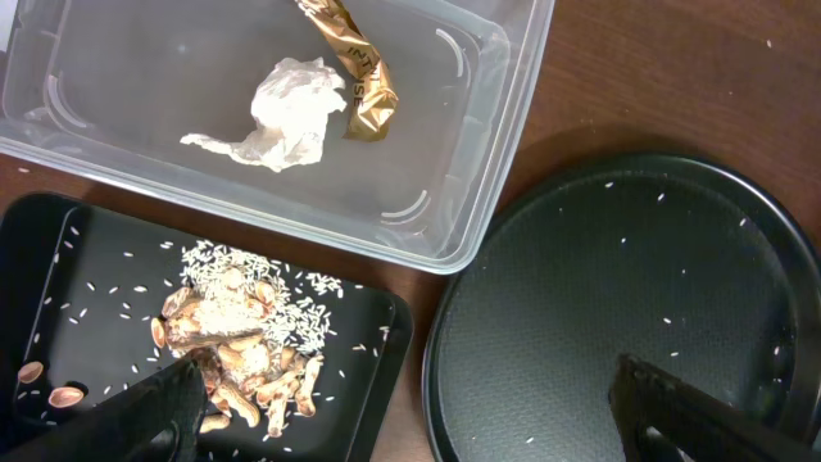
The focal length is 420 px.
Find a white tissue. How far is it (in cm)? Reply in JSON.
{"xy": [295, 102], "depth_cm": 26.1}
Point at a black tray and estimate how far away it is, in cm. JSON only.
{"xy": [90, 350], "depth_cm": 30.7}
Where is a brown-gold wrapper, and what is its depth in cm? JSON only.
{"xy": [375, 95], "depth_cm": 28.5}
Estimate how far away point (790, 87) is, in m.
0.363
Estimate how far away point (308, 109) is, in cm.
26.5
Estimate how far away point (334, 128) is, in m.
0.316
